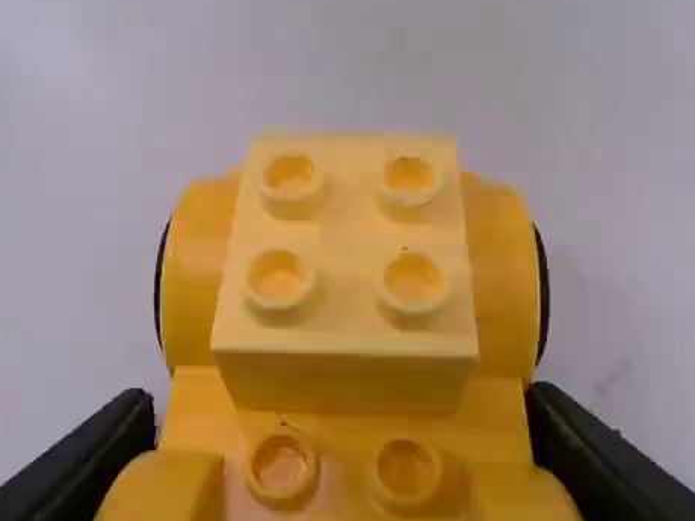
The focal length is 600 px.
Input: Tell me whether the small yellow block at (343,313) is above or below the gripper axis in the wrist view, and how far. Use m. Use a full sentence.
Output: Aligning the fingers with the small yellow block at (343,313), as seen in the wrist camera, takes a vertical move of 0.029 meters up.
